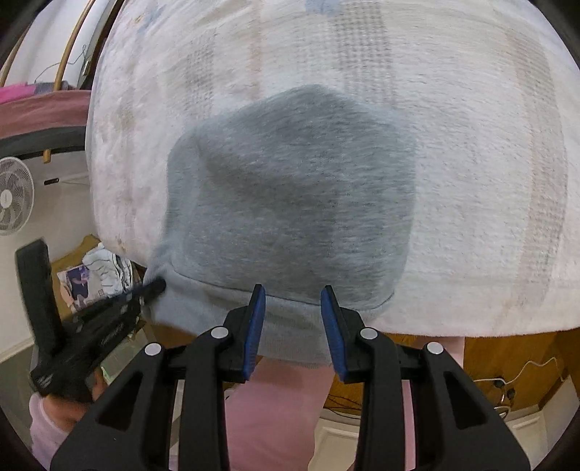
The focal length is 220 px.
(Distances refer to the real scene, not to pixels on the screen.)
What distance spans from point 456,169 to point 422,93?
7.0 centimetres

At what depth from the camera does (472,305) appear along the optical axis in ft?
0.53

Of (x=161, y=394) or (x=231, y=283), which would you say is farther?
(x=231, y=283)

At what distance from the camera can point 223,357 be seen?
0.245 feet

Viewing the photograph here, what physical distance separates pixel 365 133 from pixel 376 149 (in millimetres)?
15

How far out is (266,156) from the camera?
6.83 inches

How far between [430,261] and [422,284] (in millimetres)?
24

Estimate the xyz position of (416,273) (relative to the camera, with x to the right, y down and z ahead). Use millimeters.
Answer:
(113, 25, 178)

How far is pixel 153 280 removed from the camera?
0.794 ft

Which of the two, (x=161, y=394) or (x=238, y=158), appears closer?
(x=161, y=394)

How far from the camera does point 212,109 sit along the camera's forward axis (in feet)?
0.71

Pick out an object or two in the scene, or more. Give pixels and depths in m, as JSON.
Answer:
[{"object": "sweatshirt", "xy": [290, 203], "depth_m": 0.182}]

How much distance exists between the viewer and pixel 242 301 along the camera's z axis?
199mm

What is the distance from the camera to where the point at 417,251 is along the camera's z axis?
0.570 feet

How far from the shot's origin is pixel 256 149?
0.580 feet

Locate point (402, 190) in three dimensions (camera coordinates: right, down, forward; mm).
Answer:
(91, -45, 162)

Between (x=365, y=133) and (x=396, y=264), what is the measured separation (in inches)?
4.36

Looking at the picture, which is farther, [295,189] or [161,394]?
[295,189]
